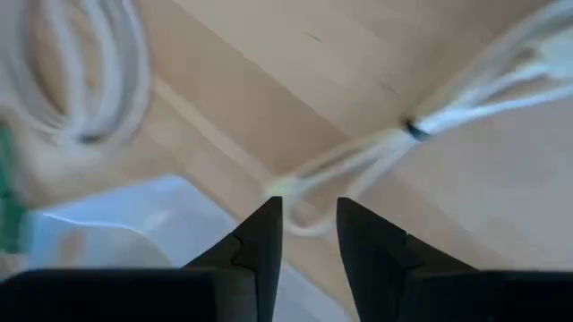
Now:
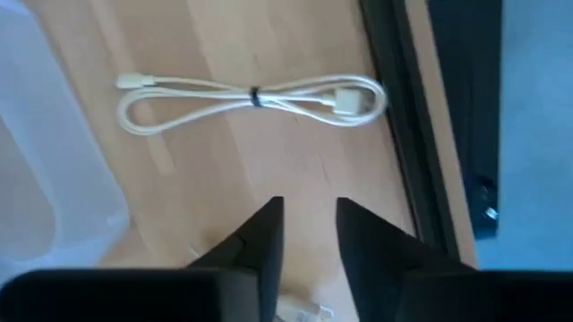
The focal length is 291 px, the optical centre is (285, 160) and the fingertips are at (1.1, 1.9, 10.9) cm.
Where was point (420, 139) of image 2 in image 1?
out of view
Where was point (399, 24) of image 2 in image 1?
out of view
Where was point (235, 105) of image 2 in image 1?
[395, 154]
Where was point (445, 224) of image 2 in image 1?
out of view
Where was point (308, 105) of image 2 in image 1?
[502, 96]
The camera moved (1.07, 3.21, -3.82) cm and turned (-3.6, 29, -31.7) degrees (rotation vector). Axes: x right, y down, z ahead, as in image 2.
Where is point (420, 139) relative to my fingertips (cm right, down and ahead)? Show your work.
Match in image 1: out of view, so can't triangulate
Depth by eye ≈ 17.9 cm
Right of the camera = (x − centre x) × depth ÷ focal length = (420 − 285) × 17.9 ÷ 291 = 8.3 cm
Down from the camera = (y − centre y) × depth ÷ focal length = (139 − 160) × 17.9 ÷ 291 = -1.3 cm
From the fingertips = (right, down, depth) − fingertips = (8.3, -1.3, 17.9) − (1.1, 1.9, 10.9) = (7.2, -3.2, 7.0) cm
Would closing now pinch that exact spot? no
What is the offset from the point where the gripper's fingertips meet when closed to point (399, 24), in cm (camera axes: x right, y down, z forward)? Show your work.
Match in image 1: out of view, so can't triangulate
Depth by eye ≈ 16.3 cm
Right of the camera = (x − centre x) × depth ÷ focal length = (399 − 285) × 16.3 ÷ 291 = 6.4 cm
Down from the camera = (y − centre y) × depth ÷ focal length = (24 − 160) × 16.3 ÷ 291 = -7.6 cm
From the fingertips = (right, down, depth) − fingertips = (6.4, -7.6, 16.3) − (1.1, 1.9, 10.9) = (5.3, -9.5, 5.4) cm
Would closing now pinch that exact spot? no
